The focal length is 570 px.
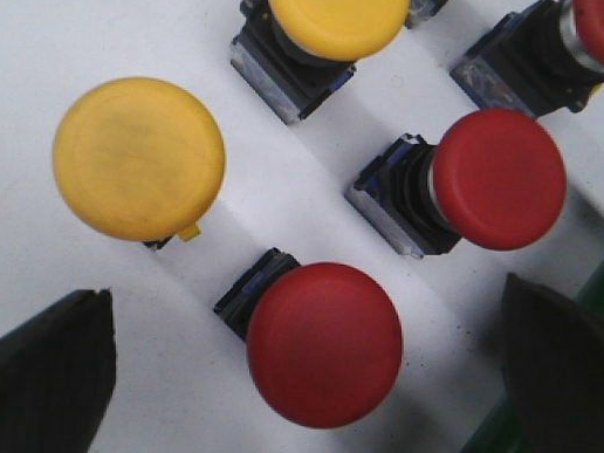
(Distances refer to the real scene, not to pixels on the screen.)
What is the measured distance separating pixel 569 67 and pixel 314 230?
0.102 metres

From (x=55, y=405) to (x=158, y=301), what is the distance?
119 millimetres

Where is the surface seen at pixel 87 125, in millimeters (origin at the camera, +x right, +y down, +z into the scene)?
(-48, -22, 127)

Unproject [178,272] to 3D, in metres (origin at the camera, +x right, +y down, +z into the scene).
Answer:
(-0.043, 0.016, 0.203)

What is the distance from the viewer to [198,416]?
7.95 inches

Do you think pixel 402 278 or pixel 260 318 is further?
pixel 402 278

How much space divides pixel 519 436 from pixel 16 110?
7.23 inches

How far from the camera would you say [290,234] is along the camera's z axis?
213 millimetres

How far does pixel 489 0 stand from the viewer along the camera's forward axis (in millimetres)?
238

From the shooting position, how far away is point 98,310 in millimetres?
96

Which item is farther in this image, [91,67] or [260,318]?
[91,67]

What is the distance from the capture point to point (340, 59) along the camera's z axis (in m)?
0.147

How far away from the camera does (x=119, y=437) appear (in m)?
0.196

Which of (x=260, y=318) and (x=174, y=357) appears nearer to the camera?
(x=260, y=318)

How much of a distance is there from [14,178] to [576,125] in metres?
0.220

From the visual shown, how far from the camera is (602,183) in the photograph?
0.802 ft

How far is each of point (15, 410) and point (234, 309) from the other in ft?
0.335

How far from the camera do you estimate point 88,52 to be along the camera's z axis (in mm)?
199

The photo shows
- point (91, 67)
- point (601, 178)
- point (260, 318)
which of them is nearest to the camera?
point (260, 318)

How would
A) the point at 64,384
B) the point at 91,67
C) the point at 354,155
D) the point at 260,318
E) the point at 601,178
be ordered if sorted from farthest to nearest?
the point at 601,178 > the point at 354,155 > the point at 91,67 > the point at 260,318 > the point at 64,384

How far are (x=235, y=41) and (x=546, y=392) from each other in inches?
5.82

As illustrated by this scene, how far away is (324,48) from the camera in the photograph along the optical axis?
14.3 centimetres

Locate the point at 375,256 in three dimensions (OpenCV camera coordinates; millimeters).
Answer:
(28, 12, 220)
